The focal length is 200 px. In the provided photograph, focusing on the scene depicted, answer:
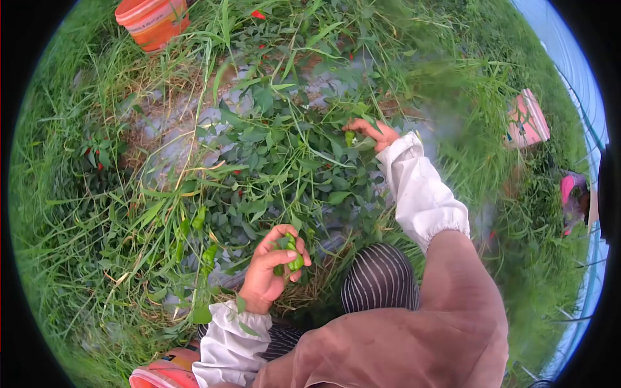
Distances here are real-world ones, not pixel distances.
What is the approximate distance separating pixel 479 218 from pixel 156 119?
143.5 cm

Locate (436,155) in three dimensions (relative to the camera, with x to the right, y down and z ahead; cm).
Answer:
(47.9, -15.2, 64.7)

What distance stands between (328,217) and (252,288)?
1.061ft

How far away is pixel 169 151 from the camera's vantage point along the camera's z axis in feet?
1.793

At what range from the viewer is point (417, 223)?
322 millimetres

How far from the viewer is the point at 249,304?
0.947 ft

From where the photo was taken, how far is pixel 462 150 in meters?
0.609

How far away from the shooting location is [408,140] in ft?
1.207

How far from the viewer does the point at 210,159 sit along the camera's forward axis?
561 mm

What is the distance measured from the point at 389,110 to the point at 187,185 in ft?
2.276

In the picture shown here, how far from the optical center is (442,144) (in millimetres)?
639

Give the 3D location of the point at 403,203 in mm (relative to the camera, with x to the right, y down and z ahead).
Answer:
(191, 18, 383)

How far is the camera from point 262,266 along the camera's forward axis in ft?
0.923

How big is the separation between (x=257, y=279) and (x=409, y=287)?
0.261m

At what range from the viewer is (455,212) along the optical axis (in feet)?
0.908

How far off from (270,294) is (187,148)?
529 mm

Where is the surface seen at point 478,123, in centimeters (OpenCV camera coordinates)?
(69.0, -29.7, 56.3)

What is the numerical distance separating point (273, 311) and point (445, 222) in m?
0.609
